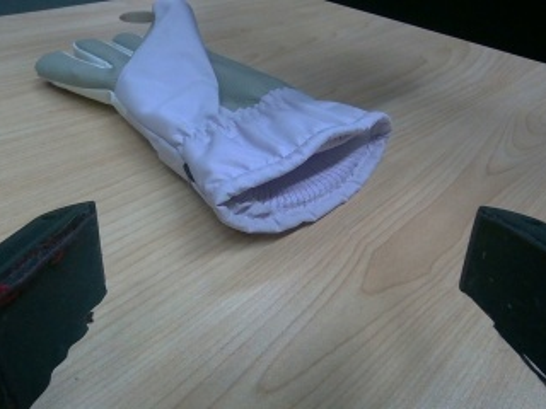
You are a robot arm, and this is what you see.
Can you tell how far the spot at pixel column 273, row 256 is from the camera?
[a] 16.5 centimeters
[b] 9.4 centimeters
[a] 16.5 centimeters
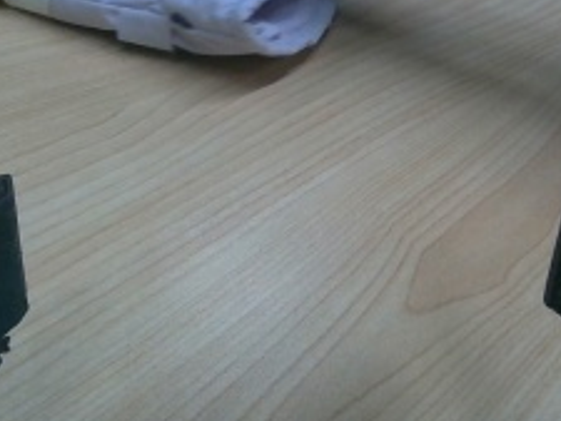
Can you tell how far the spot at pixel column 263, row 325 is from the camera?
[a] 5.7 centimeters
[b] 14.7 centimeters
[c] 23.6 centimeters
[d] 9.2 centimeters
[b] 14.7 centimeters
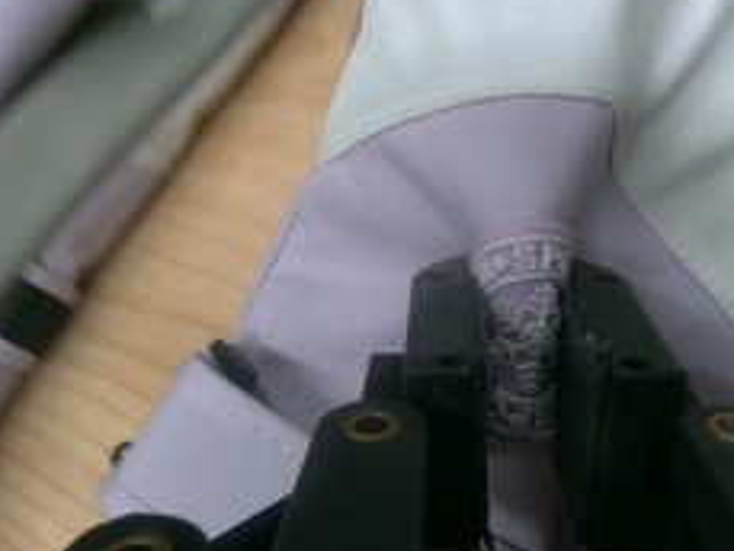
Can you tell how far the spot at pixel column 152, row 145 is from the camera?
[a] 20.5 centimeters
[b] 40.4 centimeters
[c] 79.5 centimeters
[a] 20.5 centimeters
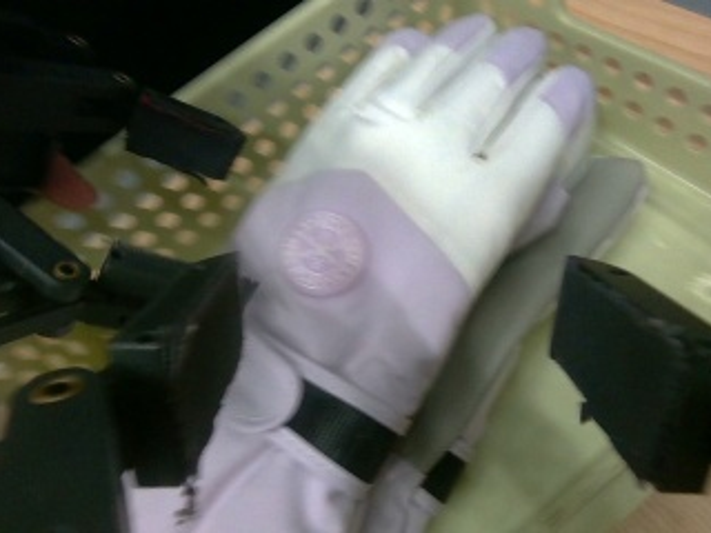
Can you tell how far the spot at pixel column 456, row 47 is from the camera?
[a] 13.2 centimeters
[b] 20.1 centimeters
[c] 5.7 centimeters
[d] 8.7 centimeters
[b] 20.1 centimeters
